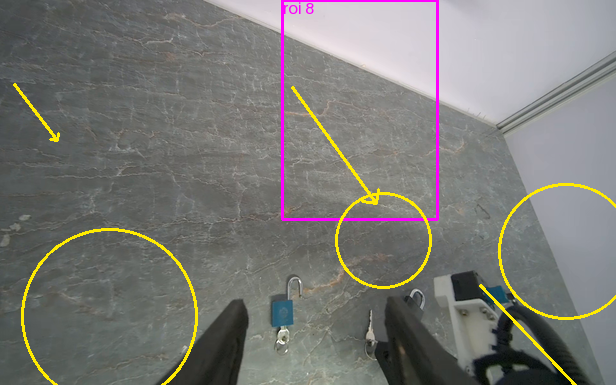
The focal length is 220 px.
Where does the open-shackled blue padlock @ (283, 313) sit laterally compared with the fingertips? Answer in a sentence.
I'd say 3.1 cm left.

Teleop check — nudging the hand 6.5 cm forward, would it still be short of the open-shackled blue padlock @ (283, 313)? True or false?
true

